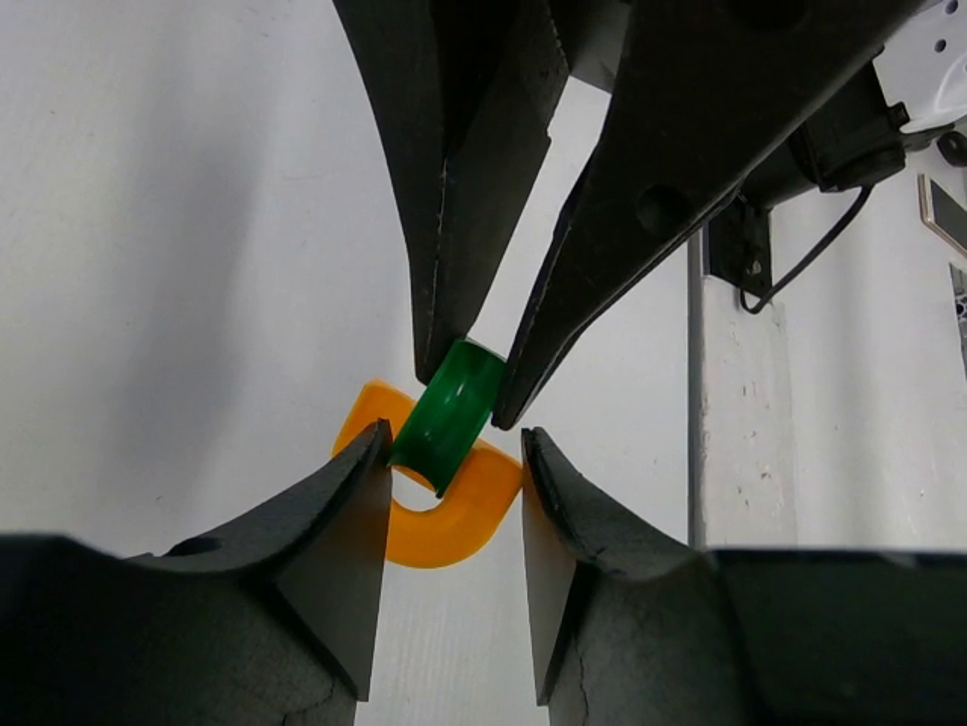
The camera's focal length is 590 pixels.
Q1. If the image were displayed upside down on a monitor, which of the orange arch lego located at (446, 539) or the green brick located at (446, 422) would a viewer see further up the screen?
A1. the orange arch lego

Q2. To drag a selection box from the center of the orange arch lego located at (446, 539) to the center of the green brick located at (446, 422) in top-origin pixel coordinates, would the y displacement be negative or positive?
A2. negative

